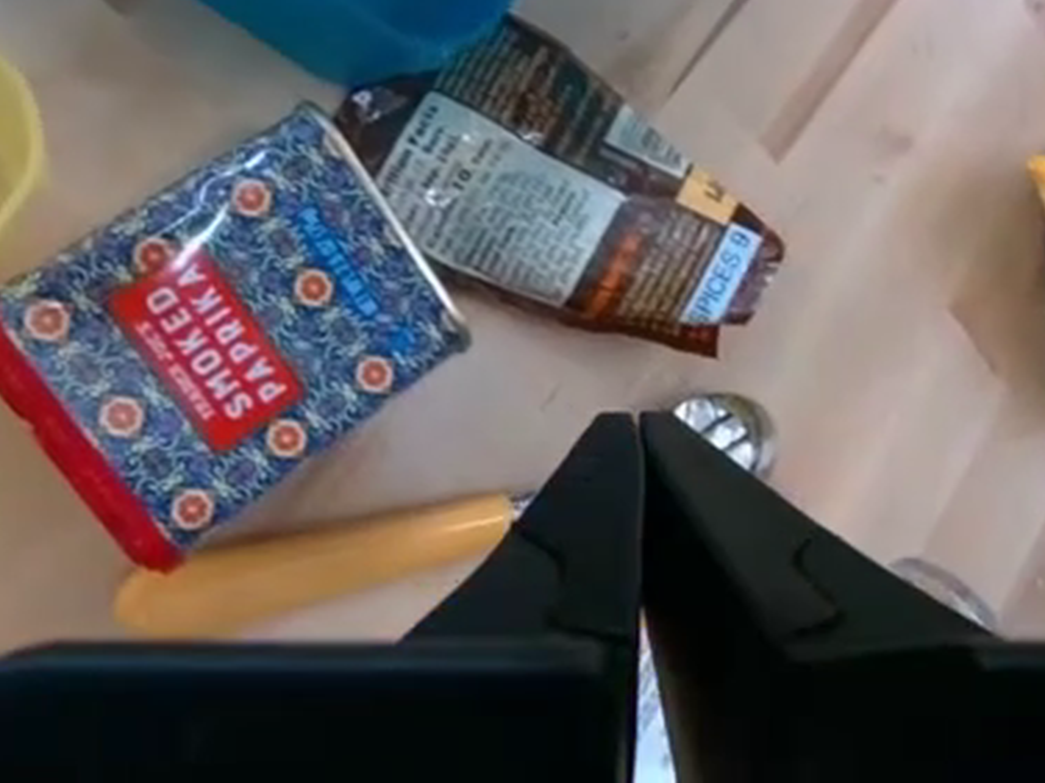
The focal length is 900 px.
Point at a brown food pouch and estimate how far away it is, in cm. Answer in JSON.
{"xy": [562, 212], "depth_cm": 24.5}
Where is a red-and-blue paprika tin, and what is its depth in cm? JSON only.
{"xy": [193, 351], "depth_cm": 17.9}
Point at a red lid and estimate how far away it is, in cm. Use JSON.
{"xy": [1, 362], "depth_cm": 16.2}
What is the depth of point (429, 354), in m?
0.20
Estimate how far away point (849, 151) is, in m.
0.31
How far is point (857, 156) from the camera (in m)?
0.31
